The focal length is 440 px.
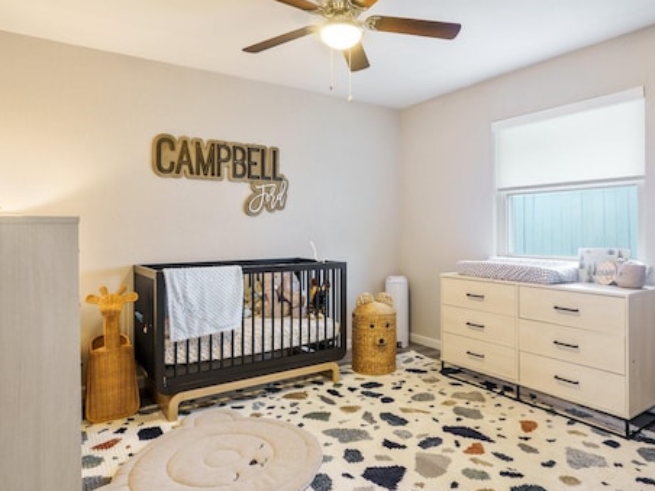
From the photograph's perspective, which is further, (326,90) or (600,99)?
(326,90)

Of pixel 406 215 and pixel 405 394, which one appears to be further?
pixel 406 215

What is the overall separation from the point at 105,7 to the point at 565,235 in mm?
3298

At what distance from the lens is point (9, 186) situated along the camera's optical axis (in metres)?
2.86

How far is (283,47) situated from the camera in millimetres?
2935

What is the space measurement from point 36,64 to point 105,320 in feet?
5.54

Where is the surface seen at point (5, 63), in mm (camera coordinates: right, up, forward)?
(-1983, 1132, 2794)

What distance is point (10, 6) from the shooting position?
2.46 meters

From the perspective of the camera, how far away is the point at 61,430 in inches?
48.3

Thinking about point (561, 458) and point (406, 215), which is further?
point (406, 215)

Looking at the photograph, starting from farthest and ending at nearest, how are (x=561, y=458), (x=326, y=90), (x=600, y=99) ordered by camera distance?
(x=326, y=90) → (x=600, y=99) → (x=561, y=458)

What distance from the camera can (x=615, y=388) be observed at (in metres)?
2.36

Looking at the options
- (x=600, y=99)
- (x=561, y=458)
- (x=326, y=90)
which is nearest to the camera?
(x=561, y=458)

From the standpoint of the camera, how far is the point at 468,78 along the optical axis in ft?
11.5

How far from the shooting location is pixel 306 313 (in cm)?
329

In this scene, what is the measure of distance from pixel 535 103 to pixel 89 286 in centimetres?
344

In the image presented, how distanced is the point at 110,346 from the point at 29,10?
6.55ft

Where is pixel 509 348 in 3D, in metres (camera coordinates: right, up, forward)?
(1.23, -0.69, 2.93)

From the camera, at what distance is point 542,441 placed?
233 centimetres

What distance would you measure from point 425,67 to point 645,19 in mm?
1391

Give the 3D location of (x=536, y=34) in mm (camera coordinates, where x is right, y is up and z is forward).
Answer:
(1321, 1334, 2651)

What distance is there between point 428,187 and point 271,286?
193 centimetres

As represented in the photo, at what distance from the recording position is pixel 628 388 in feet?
7.57
